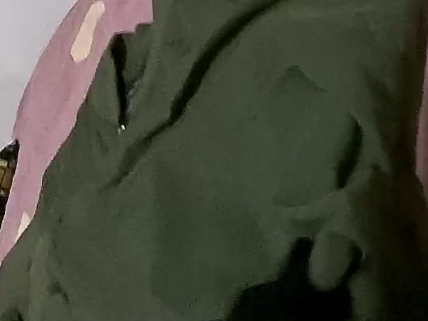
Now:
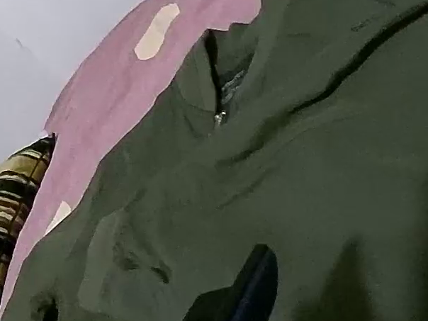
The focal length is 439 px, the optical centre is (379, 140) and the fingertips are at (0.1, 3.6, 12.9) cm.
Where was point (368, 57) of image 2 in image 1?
[203, 76]
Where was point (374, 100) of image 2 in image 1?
[206, 124]
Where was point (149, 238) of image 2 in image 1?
[63, 263]
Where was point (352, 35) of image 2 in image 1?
[200, 48]
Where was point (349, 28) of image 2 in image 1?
[209, 36]
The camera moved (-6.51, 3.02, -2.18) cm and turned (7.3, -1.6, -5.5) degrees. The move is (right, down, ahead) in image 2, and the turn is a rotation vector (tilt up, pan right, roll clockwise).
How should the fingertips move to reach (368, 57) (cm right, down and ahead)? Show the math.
Match in image 1: (203, 76)
Lens distortion: noticeable, but triangulation still works here
With the camera's turn undone = (203, 76) rotated by (-7.3, 1.6, 5.5) degrees = (223, 117)
Parallax in x = 223 - 368 = -145 px
Pixels from centre = 223 - 379 = -156 px
Depth = (focal length × move right - pixels from centre × move ahead) / parallax = (439 × (-6.51) - (-156) × (-2.18)) / (-145) = (-2857.89 - 340.08) / (-145) = -3197.97 / (-145) = 22.1 cm
Right of the camera = (x - centre x) × depth / focal length = (368 - 379) × 22.1 / 439 = -0.6 cm
Down from the camera = (y - centre y) × depth / focal length = (57 - 140) × 22.1 / 439 = -4.2 cm
From the fingertips = (right, down, depth) - fingertips = (-0.6, -4.2, 22.1) - (0.1, 3.6, 12.9) = (-0.7, -7.8, 9.2) cm
Would the fingertips close on that exact spot? no
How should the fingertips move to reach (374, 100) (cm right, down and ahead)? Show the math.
Match in image 1: (206, 124)
Lens distortion: noticeable, but triangulation still works here
With the camera's turn undone = (206, 124) rotated by (-7.3, 1.6, 5.5) degrees = (219, 164)
Parallax in x = 219 - 374 = -155 px
Pixels from centre = 219 - 379 = -160 px
Depth = (focal length × move right - pixels from centre × move ahead) / parallax = (439 × (-6.51) - (-160) × (-2.18)) / (-155) = (-2857.89 - 348.8) / (-155) = -3206.69 / (-155) = 20.7 cm
Right of the camera = (x - centre x) × depth / focal length = (374 - 379) × 20.7 / 439 = -0.2 cm
Down from the camera = (y - centre y) × depth / focal length = (100 - 140) × 20.7 / 439 = -1.9 cm
From the fingertips = (right, down, depth) - fingertips = (-0.2, -1.9, 20.7) - (0.1, 3.6, 12.9) = (-0.3, -5.5, 7.8) cm
Would the fingertips close on that exact spot? no
